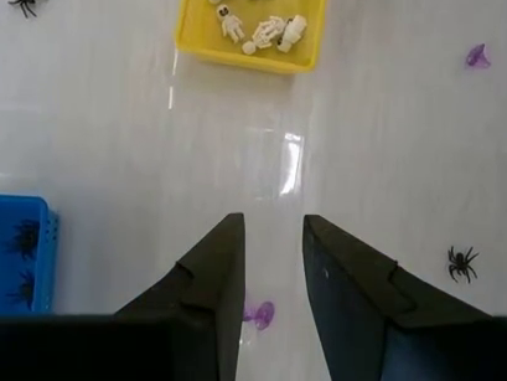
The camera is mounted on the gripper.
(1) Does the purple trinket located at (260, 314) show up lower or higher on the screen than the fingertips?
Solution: lower
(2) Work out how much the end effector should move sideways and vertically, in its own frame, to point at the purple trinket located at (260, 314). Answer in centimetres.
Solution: right 0.8 cm and down 18.9 cm
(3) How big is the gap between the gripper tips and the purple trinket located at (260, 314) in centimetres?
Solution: 26.5 cm
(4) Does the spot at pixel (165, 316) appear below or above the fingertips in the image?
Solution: below
